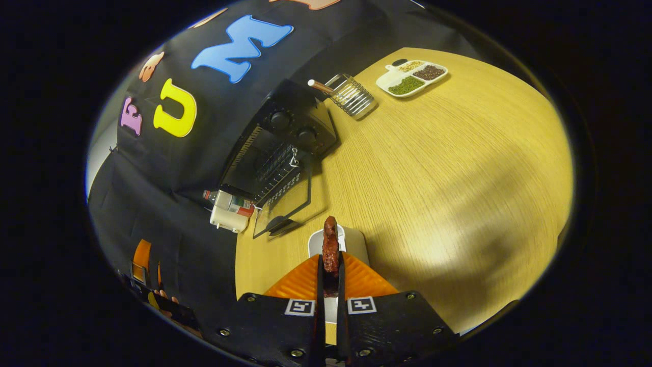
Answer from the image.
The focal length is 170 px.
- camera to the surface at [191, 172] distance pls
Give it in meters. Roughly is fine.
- About 0.70 m
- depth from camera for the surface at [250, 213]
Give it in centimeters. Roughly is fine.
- About 51 cm
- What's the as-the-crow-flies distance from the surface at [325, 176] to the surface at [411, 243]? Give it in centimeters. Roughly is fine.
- About 23 cm
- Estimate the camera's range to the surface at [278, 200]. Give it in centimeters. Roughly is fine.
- About 38 cm
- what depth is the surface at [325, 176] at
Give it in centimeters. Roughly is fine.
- About 34 cm
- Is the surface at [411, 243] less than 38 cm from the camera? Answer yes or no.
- Yes
